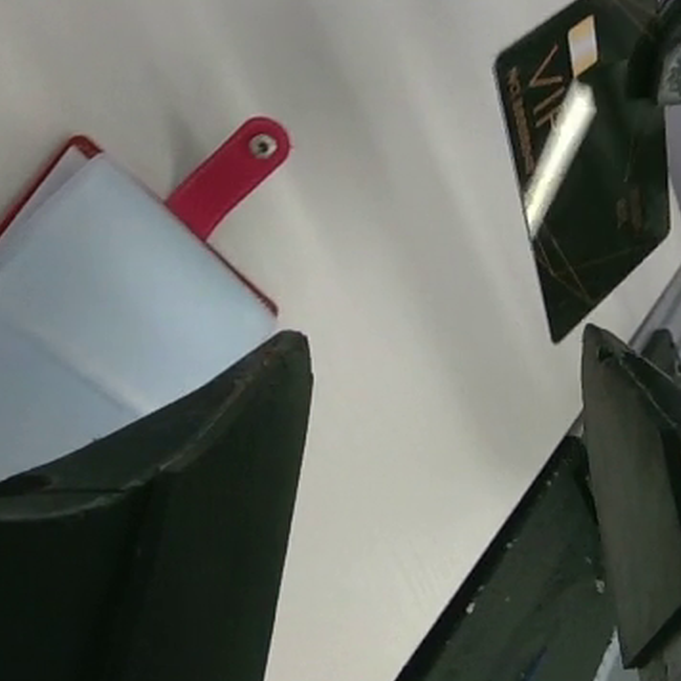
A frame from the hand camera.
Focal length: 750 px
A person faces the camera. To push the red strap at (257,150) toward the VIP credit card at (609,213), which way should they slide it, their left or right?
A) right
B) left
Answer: B
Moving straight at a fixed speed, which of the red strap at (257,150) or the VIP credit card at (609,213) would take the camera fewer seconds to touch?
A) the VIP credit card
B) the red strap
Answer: A
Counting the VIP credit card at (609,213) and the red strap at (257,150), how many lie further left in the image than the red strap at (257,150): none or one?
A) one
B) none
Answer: B
